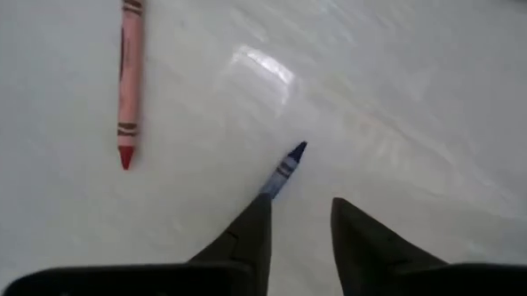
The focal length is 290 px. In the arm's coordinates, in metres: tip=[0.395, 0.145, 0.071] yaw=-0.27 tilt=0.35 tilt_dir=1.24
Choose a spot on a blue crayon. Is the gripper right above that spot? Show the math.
Blue crayon: pixel (283, 171)
Going straight down, the gripper lands at: (292, 194)
Error right in the image: about -0.004 m
Error up in the image: about 0.012 m
Image right, in the arm's axes = (cos(yaw), sin(yaw)) = (cos(-0.27), sin(-0.27)) = (0.964, -0.267)
Image up, in the arm's axes = (-sin(yaw), cos(yaw)) = (0.267, 0.964)
Move = error right * image right + error up * image up = -0.004 * (0.964, -0.267) + 0.012 * (0.267, 0.964) = (-0.001, 0.013) m
Target = tip + move = (0.395, 0.145) + (-0.001, 0.013) = (0.394, 0.158) m
Length of the move = sqrt((-0.001)^2 + 0.013^2) = 0.013 m
Lined up (within 0.02 m)? 0.013 < 0.02, so yes
